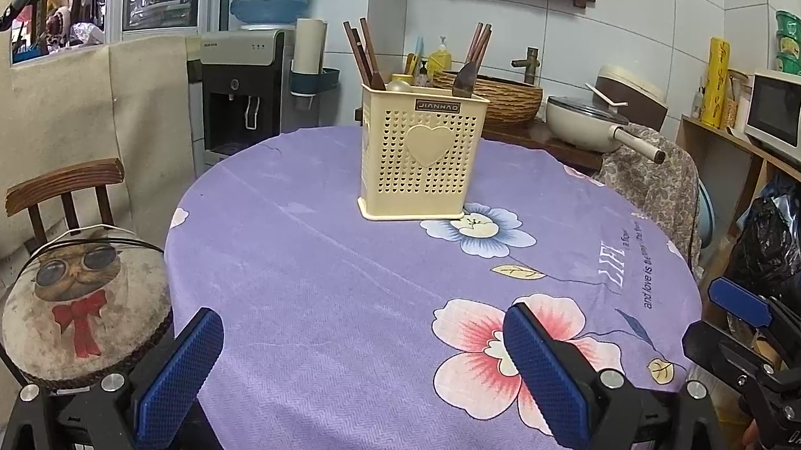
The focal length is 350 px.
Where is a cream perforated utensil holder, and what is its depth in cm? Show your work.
Pixel: (422, 156)
Opposite edges: (362, 152), (474, 156)
Size in pixels = √((474 − 362)² + (156 − 152)²) = 112 px
Physical size ≈ 13.5 cm
Distance = focal length × physical size ÷ size in pixels = 350 × 13.5 ÷ 112 = 42.2 cm
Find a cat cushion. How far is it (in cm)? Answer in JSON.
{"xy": [82, 303], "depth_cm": 35.4}
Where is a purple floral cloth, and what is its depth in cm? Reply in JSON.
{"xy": [337, 281], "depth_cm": 31.0}
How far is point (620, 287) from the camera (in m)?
0.30
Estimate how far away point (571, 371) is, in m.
0.07
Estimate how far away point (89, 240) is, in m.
0.48
